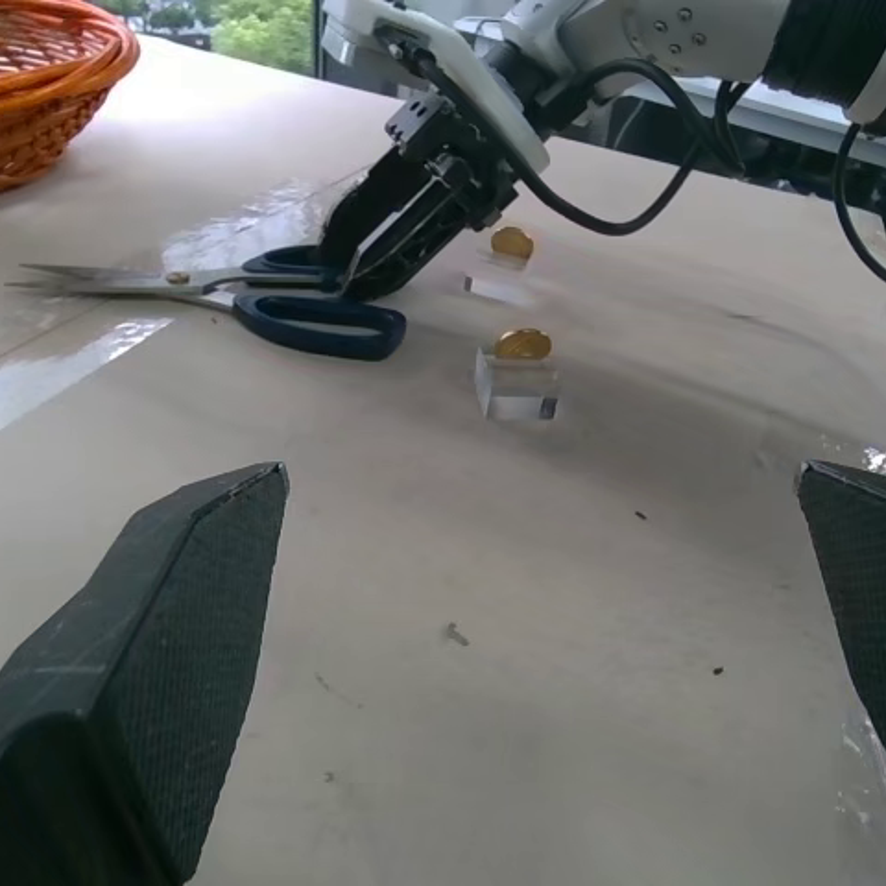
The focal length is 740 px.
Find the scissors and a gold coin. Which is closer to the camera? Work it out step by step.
Scissors: at (274, 318), depth ≈ 32.7 cm
Gold coin: at (519, 342), depth ≈ 28.8 cm
Depths: 28.8 < 32.7
Closer: gold coin
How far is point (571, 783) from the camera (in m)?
0.17
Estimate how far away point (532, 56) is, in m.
0.30
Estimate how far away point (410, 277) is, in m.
0.34
